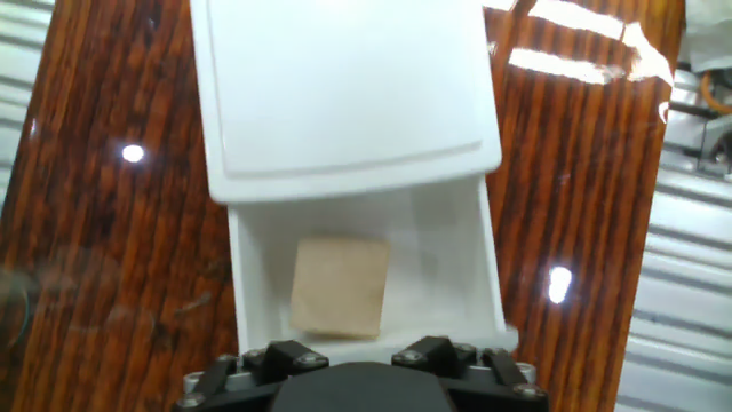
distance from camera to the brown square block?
around 12.4in
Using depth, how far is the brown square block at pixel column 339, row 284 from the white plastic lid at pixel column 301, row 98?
around 4.4in
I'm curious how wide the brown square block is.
around 2.1in
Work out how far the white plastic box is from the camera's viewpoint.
around 11.3in
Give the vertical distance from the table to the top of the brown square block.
around 6.5in
